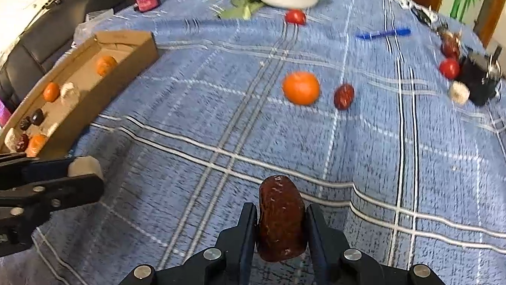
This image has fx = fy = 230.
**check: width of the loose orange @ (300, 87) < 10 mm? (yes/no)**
No

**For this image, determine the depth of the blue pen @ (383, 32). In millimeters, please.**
Around 304 mm.

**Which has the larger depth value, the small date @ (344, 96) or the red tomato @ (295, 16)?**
The red tomato is deeper.

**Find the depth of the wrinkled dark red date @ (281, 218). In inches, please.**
Estimated at 4 in.

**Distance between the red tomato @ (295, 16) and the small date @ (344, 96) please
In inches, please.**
~7 in

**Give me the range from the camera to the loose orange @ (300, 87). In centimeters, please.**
It's roughly 20 cm from the lens.

